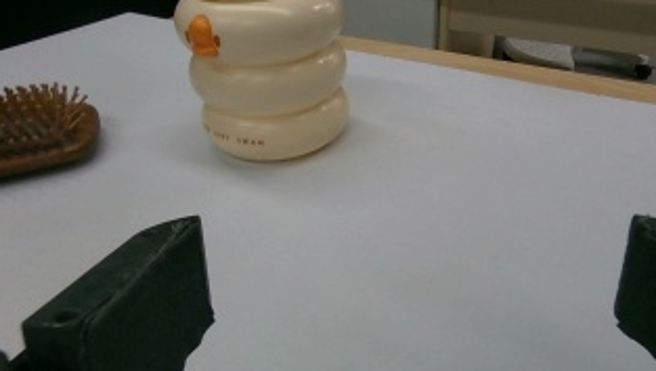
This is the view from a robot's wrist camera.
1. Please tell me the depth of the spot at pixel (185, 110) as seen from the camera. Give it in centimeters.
~38.7 centimeters.
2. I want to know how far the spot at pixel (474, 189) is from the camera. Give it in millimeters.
~262 millimeters.
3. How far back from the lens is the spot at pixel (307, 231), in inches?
~9.7 inches.
